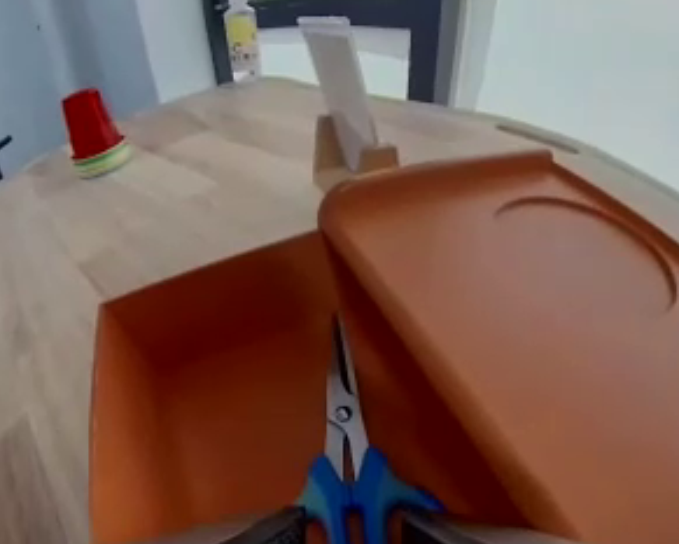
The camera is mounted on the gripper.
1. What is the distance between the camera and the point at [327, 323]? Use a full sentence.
The depth of the point at [327, 323] is 18.0 cm.
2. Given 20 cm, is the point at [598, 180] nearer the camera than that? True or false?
False.
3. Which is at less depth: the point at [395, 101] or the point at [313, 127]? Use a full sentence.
Of the point at [395, 101] and the point at [313, 127], the one in front from the camera's view is the point at [313, 127].
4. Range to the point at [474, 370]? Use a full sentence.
The range from the camera to the point at [474, 370] is 8.9 cm.
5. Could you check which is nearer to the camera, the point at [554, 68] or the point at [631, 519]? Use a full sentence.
Comparing how far the point at [554, 68] and the point at [631, 519] are from the camera, the nearer is the point at [631, 519].
